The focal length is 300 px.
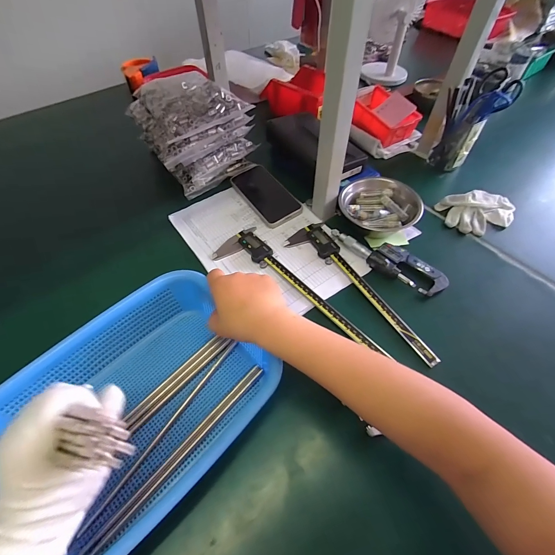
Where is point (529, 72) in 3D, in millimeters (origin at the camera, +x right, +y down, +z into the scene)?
(649, -527, 776)

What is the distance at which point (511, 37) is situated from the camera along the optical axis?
915 millimetres

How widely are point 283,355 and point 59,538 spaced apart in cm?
20.9

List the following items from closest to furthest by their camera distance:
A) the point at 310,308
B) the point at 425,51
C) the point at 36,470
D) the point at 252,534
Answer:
the point at 36,470 < the point at 252,534 < the point at 310,308 < the point at 425,51

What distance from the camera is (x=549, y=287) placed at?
0.437 m

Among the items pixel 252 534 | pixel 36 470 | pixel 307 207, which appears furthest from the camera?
pixel 307 207

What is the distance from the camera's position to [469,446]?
0.703 feet

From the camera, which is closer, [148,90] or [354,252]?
[354,252]

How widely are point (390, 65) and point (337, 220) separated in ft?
1.882

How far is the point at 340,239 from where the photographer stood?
48.4 centimetres

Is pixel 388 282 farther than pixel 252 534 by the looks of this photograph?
Yes

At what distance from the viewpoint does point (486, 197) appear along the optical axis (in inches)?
20.46

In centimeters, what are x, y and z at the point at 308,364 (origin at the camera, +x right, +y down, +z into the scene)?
(2.9, 8.2, 28.2)

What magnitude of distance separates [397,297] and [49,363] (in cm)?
45.7

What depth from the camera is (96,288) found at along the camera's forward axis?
500 mm

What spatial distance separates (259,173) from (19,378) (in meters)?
0.514

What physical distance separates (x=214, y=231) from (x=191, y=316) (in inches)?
6.69

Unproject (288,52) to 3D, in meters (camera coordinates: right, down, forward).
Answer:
(0.034, -0.666, 0.891)

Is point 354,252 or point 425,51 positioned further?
point 425,51

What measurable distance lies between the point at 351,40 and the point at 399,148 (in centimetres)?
36.3

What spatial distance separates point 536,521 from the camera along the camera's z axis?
0.186 m

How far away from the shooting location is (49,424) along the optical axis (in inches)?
8.27

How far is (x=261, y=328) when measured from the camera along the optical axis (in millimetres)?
301
